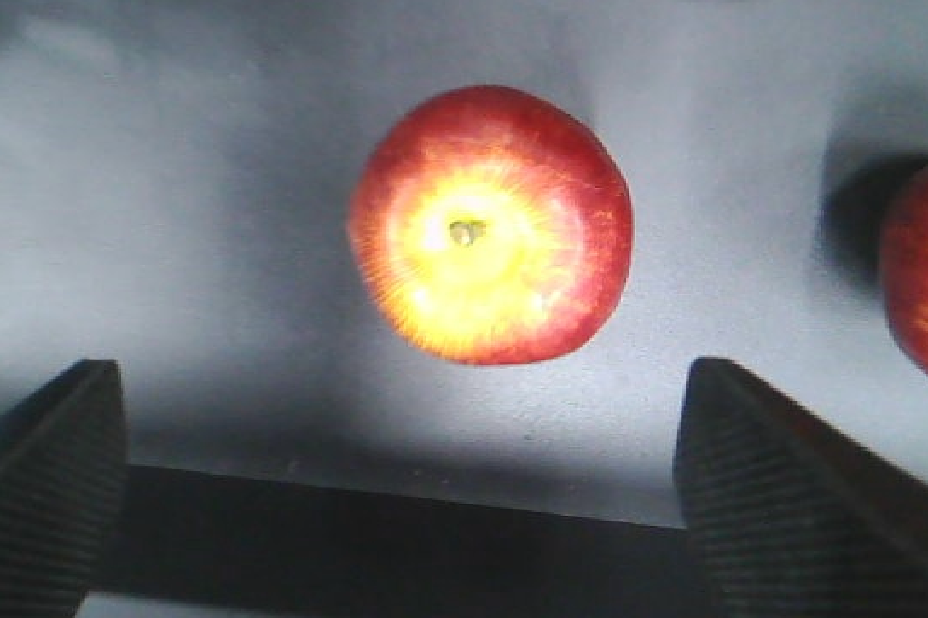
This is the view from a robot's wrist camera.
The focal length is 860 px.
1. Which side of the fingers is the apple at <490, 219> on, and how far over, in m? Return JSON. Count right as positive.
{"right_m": 0.021}
